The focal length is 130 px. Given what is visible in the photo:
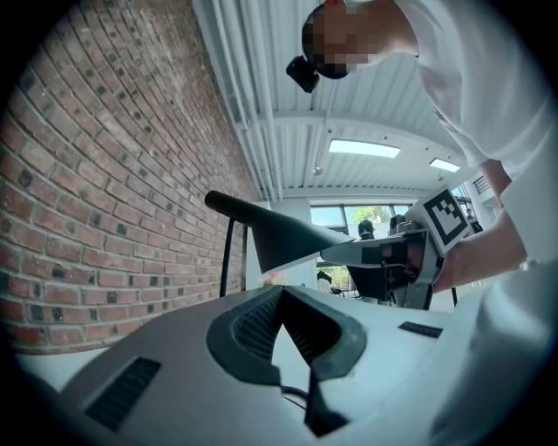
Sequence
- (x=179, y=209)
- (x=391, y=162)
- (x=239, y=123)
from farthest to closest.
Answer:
1. (x=391, y=162)
2. (x=239, y=123)
3. (x=179, y=209)

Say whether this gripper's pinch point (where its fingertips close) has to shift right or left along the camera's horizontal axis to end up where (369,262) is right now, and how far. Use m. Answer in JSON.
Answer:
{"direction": "right", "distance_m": 0.098}

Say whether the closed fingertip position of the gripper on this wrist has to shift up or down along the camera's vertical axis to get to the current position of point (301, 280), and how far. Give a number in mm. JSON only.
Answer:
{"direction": "down", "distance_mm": 1203}

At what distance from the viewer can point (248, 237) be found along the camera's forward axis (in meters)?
1.63

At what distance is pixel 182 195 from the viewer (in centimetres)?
62.6

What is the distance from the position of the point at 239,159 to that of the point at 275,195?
142.2 centimetres

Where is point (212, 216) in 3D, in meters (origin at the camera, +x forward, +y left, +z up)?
(0.945, 0.528, 0.030)

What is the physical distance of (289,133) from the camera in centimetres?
185.3

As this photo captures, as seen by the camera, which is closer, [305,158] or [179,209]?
[179,209]

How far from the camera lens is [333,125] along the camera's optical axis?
145.0 centimetres

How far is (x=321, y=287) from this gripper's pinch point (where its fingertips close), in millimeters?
2919

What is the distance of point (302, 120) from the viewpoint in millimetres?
1430

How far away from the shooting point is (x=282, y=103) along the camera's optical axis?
1.37 meters

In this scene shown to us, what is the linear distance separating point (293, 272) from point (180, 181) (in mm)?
2538

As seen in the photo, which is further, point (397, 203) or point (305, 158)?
point (397, 203)

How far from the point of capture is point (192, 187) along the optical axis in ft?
2.32

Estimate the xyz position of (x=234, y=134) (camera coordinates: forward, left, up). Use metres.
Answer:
(1.377, 0.554, 1.040)

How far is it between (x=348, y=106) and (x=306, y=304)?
2.25 metres

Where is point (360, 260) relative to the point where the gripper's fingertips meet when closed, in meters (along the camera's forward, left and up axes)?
(0.033, -0.090, 0.004)

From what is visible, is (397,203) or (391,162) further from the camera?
(397,203)

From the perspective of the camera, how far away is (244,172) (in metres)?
1.79

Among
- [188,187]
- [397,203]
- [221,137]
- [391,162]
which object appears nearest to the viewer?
[188,187]

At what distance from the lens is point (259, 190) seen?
2724 millimetres

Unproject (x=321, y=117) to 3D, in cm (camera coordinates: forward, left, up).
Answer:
(138.2, -51.5, 132.0)

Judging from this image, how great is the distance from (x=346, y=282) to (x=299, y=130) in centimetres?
335.9

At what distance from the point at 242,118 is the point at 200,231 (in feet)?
4.13

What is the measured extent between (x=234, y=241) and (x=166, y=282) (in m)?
0.90
